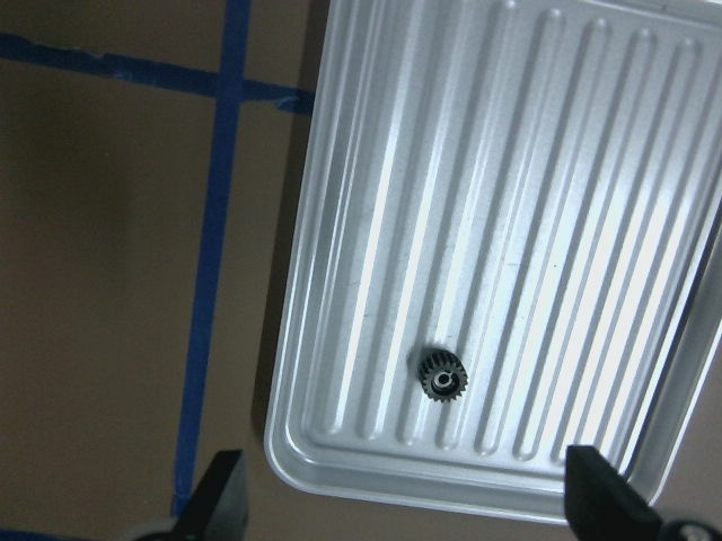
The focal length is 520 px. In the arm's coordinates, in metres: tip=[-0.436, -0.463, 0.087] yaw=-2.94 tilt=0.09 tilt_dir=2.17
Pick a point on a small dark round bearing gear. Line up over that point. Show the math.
Small dark round bearing gear: pixel (442, 374)
Spot straight below the gripper: (381, 354)
Offset right in the image ~ 0.028 m
Offset up in the image ~ -0.009 m
Image right, in the arm's axes = (cos(yaw), sin(yaw)) = (cos(-2.94), sin(-2.94)) = (-0.980, -0.200)
Image up, in the arm's axes = (-sin(yaw), cos(yaw)) = (0.200, -0.980)
Move = offset right * image right + offset up * image up = 0.028 * (-0.980, -0.200) + (-0.009) * (0.200, -0.980) = (-0.029, 0.003) m
New position = tip + move = (-0.436, -0.463) + (-0.029, 0.003) = (-0.465, -0.460) m
Distance to move = sqrt((-0.029)**2 + 0.003**2) = 0.029 m
Lined up before moving (within 0.02 m)? 0.029 >= 0.02, so no
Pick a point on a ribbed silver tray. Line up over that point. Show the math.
Ribbed silver tray: pixel (512, 192)
Spot straight below the gripper: (381, 354)
Offset right in the image ~ 0.058 m
Offset up in the image ~ 0.076 m
Image right, in the arm's axes = (cos(yaw), sin(yaw)) = (cos(-2.94), sin(-2.94)) = (-0.980, -0.200)
Image up, in the arm's axes = (-sin(yaw), cos(yaw)) = (0.200, -0.980)
Move = offset right * image right + offset up * image up = 0.058 * (-0.980, -0.200) + 0.076 * (0.200, -0.980) = (-0.042, -0.086) m
New position = tip + move = (-0.436, -0.463) + (-0.042, -0.086) = (-0.478, -0.549) m
Distance to move = sqrt((-0.042)**2 + (-0.086)**2) = 0.096 m
Lined up before moving (within 0.02 m)? 0.096 >= 0.02, so no
